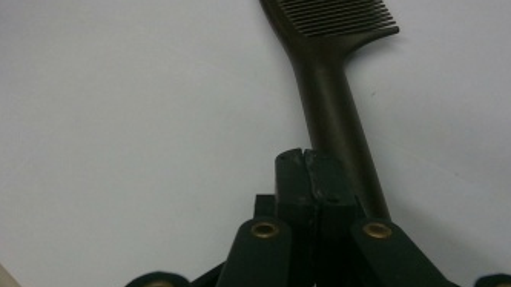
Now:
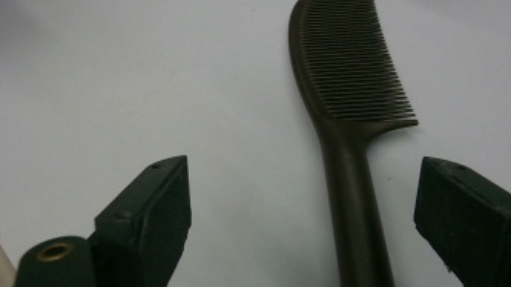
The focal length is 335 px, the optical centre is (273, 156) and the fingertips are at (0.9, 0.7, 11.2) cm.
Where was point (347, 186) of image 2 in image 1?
[326, 103]
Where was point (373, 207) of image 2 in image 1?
[354, 120]
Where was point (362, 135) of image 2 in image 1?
[338, 50]
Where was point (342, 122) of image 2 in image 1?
[315, 39]
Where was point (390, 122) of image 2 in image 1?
[368, 32]
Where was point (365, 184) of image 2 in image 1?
[346, 99]
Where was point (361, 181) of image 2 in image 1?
[341, 96]
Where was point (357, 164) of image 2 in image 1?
[332, 77]
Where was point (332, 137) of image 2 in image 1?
[304, 55]
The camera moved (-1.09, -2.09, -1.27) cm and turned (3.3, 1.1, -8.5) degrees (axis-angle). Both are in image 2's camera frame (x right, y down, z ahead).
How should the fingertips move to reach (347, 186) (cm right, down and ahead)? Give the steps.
In image 1: (326, 103)
Lens distortion: small
Without the rotation = (326, 103) rotated by (-3.3, -1.1, 8.5) degrees = (325, 131)
Parallax in y = 131 - 186 = -55 px
Pixels from centre = 131 - 156 = -25 px
Depth = (focal length * move down - pixels from centre * move ahead) / parallax = (335 * (-2.09) - (-25) * (-1.27)) / (-55) = (-700.15 - 31.75) / (-55) = -731.9 / (-55) = 13.3 cm
Right of the camera = (x - centre x) * depth / focal length = (347 - 273) * 13.3 / 335 = 2.9 cm
Down from the camera = (y - centre y) * depth / focal length = (186 - 156) * 13.3 / 335 = 1.2 cm
Offset = (right, down, depth) - fingertips = (2.9, 1.2, 13.3) - (0.9, 0.7, 11.2) = (2.0, 0.5, 2.1) cm
Would the fingertips close on that exact spot? no
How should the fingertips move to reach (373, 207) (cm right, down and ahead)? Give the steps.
In image 1: (354, 120)
Lens distortion: small
Without the rotation = (354, 120) rotated by (-3.3, -1.1, 8.5) degrees = (350, 151)
Parallax in y = 151 - 207 = -56 px
Pixels from centre = 151 - 156 = -5 px
Depth = (focal length * move down - pixels from centre * move ahead) / parallax = (335 * (-2.09) - (-5) * (-1.27)) / (-56) = (-700.15 - 6.35) / (-56) = -706.5 / (-56) = 12.6 cm
Right of the camera = (x - centre x) * depth / focal length = (373 - 273) * 12.6 / 335 = 3.8 cm
Down from the camera = (y - centre y) * depth / focal length = (207 - 156) * 12.6 / 335 = 1.9 cm
Offset = (right, down, depth) - fingertips = (3.8, 1.9, 12.6) - (0.9, 0.7, 11.2) = (2.9, 1.2, 1.4) cm
Would the fingertips close on that exact spot? maybe
